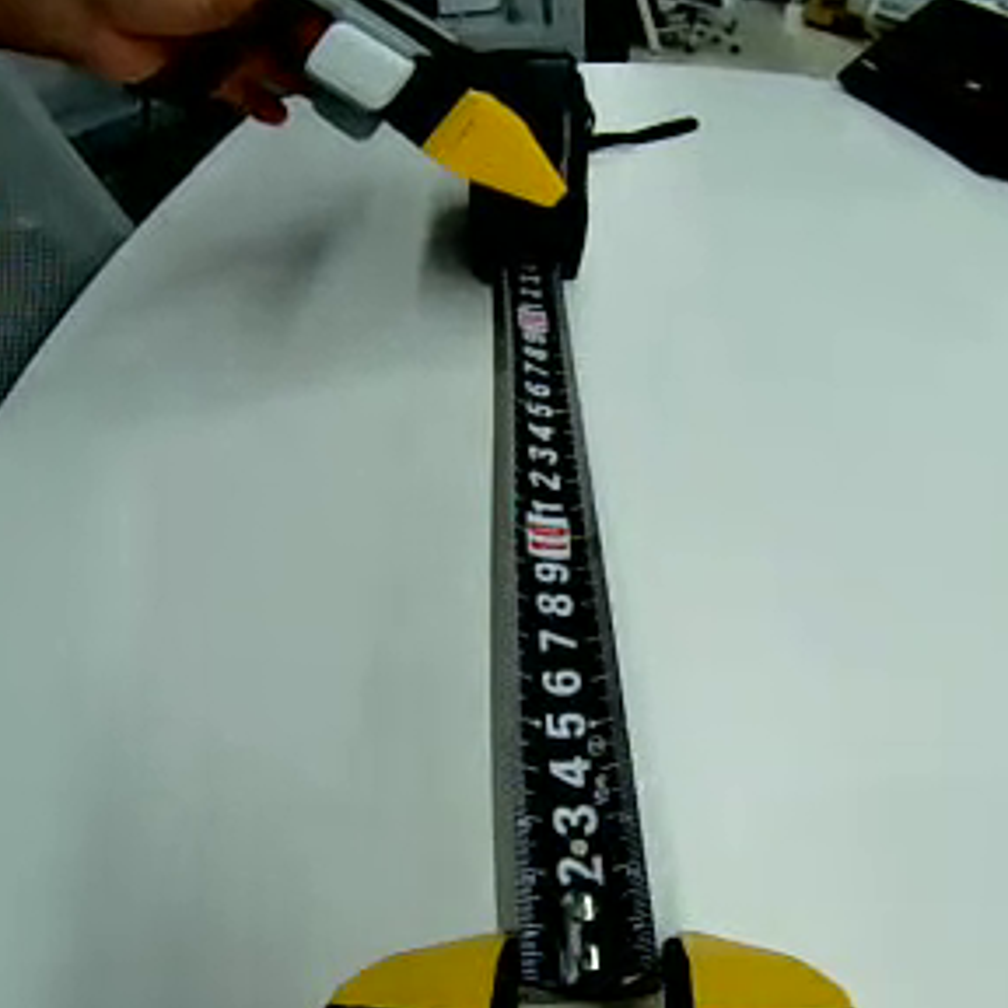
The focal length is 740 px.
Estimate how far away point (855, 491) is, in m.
0.206
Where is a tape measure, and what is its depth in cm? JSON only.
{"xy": [572, 803], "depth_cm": 12.8}
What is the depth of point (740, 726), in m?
0.159
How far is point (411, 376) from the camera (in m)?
0.234
